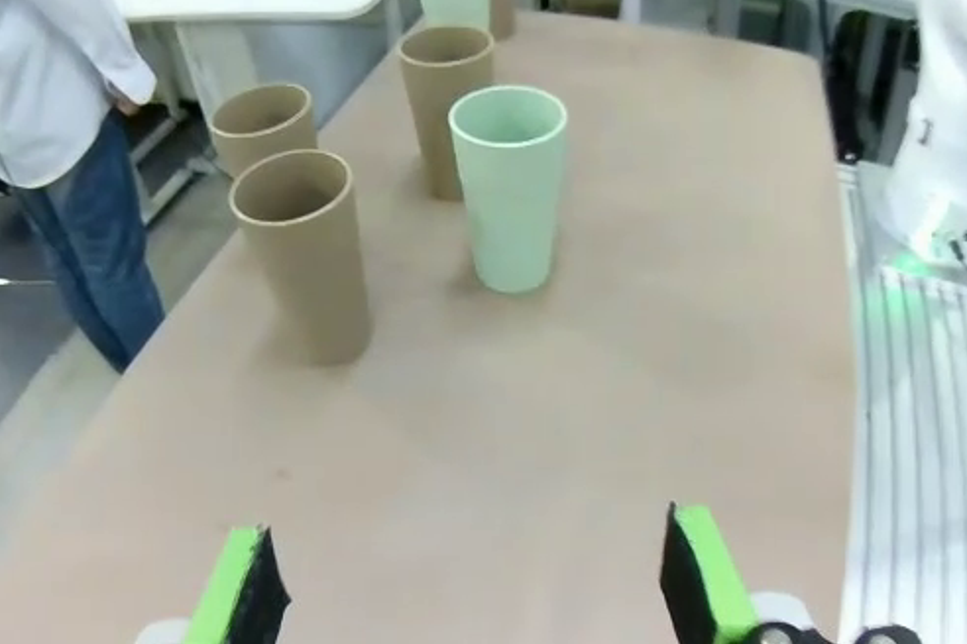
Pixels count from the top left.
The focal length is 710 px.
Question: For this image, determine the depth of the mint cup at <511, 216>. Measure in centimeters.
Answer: 54.6 centimeters

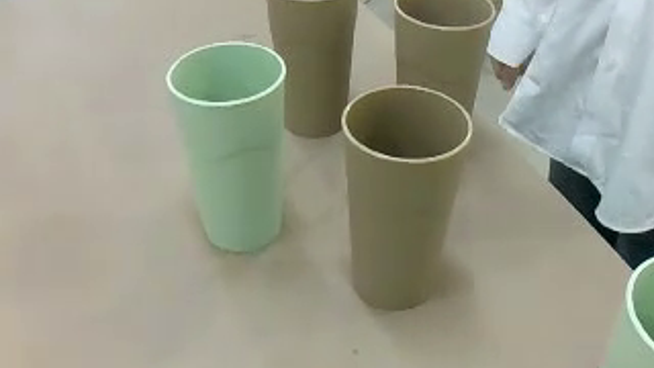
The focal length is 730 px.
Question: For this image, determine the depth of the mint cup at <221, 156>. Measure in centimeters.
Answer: 53.4 centimeters

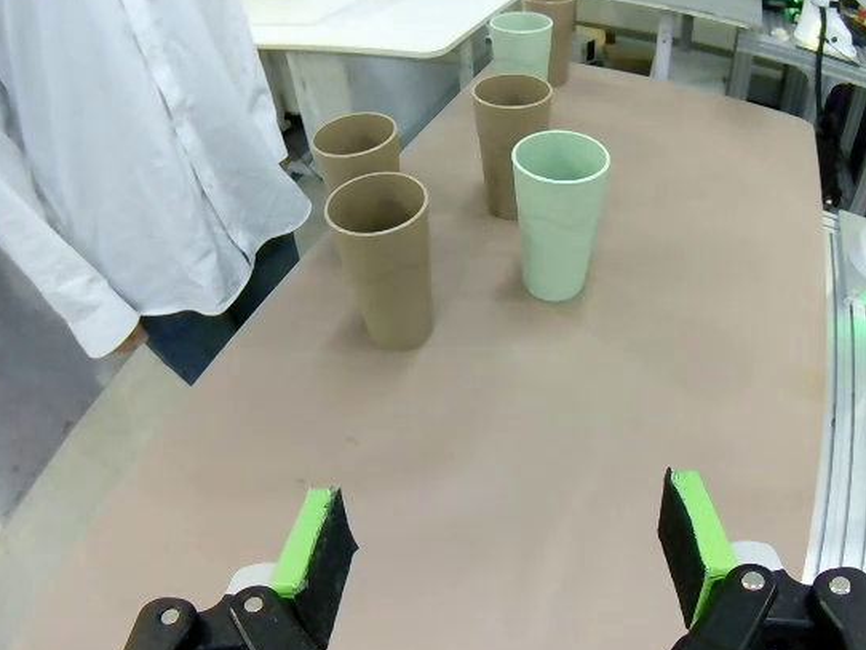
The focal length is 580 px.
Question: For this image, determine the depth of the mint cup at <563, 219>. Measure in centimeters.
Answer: 51.1 centimeters

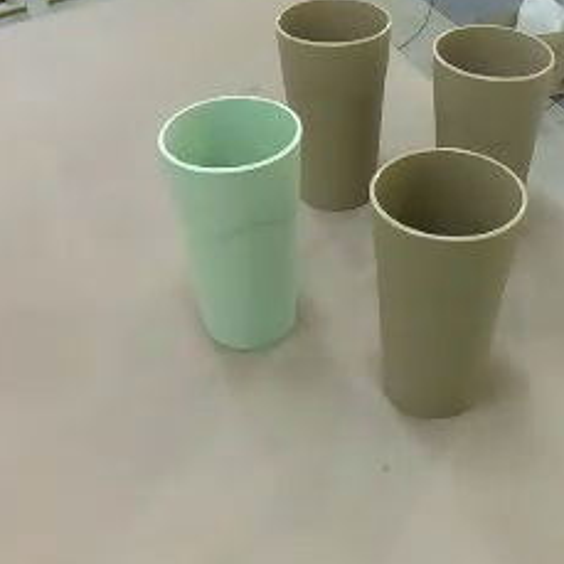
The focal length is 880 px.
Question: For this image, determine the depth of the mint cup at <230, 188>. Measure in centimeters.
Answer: 50.6 centimeters

